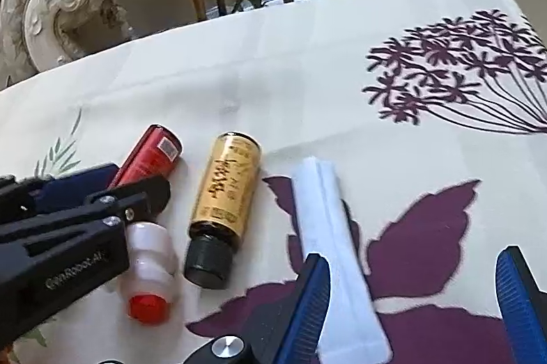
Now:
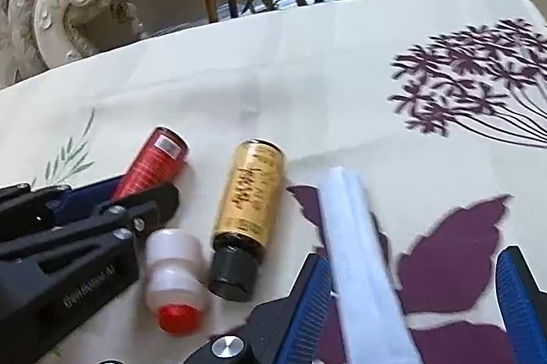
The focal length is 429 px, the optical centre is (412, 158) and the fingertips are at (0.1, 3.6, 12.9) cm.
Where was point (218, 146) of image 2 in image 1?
[201, 141]
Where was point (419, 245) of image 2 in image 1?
[388, 231]
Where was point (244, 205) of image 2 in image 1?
[219, 194]
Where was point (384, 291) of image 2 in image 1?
[354, 277]
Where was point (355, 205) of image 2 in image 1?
[327, 194]
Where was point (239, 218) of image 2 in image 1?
[214, 207]
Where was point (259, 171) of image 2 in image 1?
[235, 162]
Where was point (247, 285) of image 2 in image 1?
[223, 273]
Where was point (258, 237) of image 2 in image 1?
[232, 226]
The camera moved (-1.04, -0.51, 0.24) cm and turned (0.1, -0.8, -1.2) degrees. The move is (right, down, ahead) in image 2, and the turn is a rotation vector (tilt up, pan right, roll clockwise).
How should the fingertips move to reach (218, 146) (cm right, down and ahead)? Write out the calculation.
In image 1: (201, 141)
Lens distortion: too large to triangulate
Estimated depth ≈ 21.8 cm
Right of the camera ≈ -10.6 cm
Down from the camera ≈ -0.6 cm
Offset = (right, down, depth) - fingertips = (-10.6, -0.6, 21.8) - (0.1, 3.6, 12.9) = (-10.7, -4.2, 8.9) cm
Is that point where the fingertips would close? no
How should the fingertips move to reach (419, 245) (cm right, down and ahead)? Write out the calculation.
In image 1: (388, 231)
Lens distortion: small
Without the rotation = (388, 231) rotated by (-0.1, 0.8, 1.2) degrees = (392, 231)
Shift in x = 392 - 419 = -27 px
Pixels from centre = 392 - 412 = -20 px
Depth = (focal length × move right - pixels from centre × move ahead) / shift = (429 × (-1.04) - (-20) × 0.24) / (-27) = (-446.16 - (-4.8)) / (-27) = -441.36 / (-27) = 16.3 cm
Right of the camera = (x - centre x) × depth / focal length = (419 - 412) × 16.3 / 429 = 0.3 cm
Down from the camera = (y - centre y) × depth / focal length = (245 - 158) × 16.3 / 429 = 3.3 cm
Offset = (right, down, depth) - fingertips = (0.3, 3.3, 16.3) - (0.1, 3.6, 12.9) = (0.2, -0.3, 3.4) cm
Is that point where the fingertips would close? no
